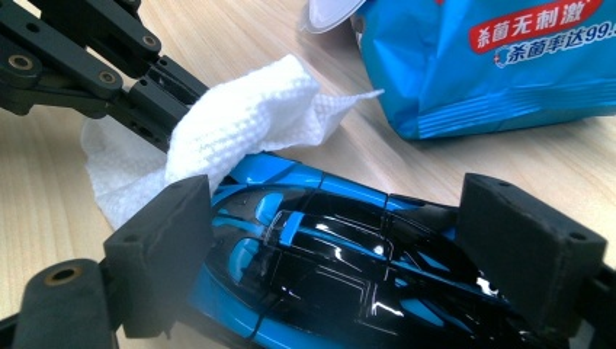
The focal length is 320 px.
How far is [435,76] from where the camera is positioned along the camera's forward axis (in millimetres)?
117

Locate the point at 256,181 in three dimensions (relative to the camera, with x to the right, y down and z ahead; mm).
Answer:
(-19, 3, 118)

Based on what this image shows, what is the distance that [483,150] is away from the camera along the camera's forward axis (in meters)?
0.153

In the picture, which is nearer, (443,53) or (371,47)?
(443,53)

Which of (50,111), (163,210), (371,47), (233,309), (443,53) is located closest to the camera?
(163,210)

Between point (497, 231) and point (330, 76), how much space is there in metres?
0.138

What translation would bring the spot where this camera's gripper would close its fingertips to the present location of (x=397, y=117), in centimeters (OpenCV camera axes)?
(3.3, -3.3, 3.6)

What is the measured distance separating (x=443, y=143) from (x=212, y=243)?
12.0 centimetres

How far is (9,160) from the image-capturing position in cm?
15.5

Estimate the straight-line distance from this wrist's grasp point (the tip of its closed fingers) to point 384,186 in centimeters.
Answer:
3.9

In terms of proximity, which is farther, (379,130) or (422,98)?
(379,130)

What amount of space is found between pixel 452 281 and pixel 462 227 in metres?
0.015

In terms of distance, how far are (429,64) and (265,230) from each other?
85 mm

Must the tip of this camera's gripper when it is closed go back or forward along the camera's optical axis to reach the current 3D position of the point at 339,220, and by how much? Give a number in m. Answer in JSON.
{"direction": "back", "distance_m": 0.017}

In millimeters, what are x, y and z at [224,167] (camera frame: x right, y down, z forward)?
(-29, -2, 109)

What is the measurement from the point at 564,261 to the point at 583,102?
0.109 m

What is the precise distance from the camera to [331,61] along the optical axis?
19.6 centimetres

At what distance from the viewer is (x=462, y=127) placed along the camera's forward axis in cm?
12.9

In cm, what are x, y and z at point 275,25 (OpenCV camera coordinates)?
(-2.3, -10.4, 22.2)

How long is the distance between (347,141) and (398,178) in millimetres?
31

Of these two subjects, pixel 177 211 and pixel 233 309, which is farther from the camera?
pixel 233 309

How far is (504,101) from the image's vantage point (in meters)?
0.130

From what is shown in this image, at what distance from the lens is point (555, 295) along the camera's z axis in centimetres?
6.0

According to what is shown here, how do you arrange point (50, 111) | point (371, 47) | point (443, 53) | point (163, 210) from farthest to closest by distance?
point (50, 111) > point (371, 47) > point (443, 53) > point (163, 210)

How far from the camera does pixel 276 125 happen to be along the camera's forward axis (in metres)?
0.127

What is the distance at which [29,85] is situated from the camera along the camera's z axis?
0.305 ft

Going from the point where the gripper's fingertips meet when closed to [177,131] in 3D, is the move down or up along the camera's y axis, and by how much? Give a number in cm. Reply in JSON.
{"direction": "up", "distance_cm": 1.9}
